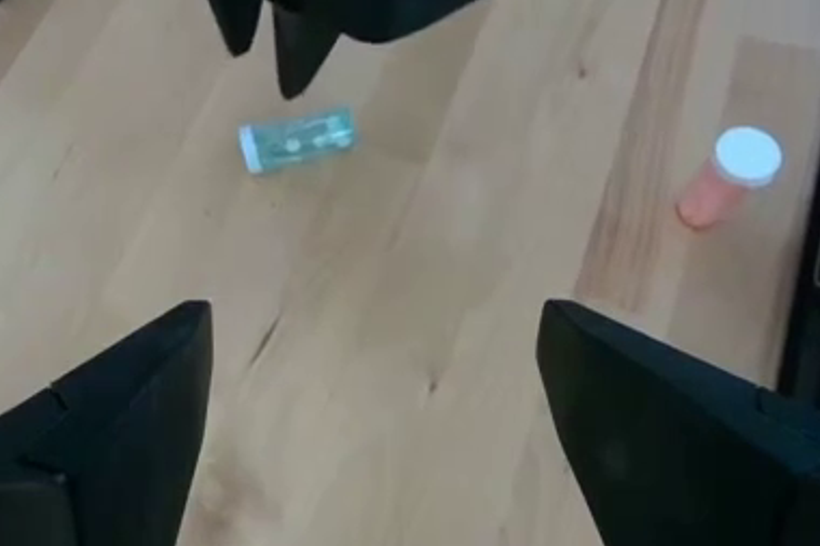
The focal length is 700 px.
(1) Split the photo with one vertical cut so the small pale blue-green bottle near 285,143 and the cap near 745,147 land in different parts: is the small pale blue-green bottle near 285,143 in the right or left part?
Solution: Left.
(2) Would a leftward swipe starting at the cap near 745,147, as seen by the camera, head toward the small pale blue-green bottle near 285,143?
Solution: Yes.
